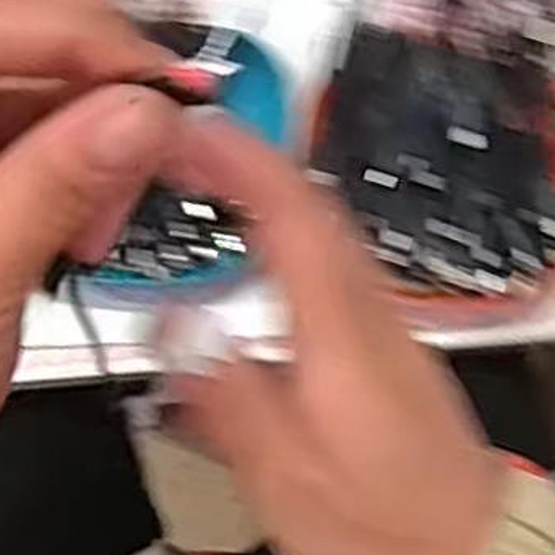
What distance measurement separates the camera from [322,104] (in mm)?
482

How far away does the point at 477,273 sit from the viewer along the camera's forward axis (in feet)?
1.45

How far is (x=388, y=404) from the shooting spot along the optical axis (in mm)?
251

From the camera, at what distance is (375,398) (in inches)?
9.86

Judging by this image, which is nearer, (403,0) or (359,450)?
(359,450)

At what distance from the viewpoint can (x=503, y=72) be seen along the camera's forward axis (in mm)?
463

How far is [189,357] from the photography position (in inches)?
9.80

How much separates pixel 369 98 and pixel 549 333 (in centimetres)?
14.2

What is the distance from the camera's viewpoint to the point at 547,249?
44.9 centimetres

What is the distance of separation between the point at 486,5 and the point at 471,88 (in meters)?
0.05

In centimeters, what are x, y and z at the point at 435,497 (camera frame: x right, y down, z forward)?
(4.0, 5.6, 25.4)

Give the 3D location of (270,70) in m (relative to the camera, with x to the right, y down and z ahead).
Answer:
(-0.004, -0.102, 0.487)

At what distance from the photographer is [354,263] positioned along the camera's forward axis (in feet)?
0.87

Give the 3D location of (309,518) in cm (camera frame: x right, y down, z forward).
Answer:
(0.8, 6.1, 25.7)

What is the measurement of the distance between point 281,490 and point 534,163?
0.823ft

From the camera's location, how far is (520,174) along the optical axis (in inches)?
17.67

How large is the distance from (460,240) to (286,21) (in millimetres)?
153

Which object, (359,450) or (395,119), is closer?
(359,450)

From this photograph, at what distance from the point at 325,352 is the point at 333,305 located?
0.039 feet

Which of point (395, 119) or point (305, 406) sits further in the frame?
point (395, 119)

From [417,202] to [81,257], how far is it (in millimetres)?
257
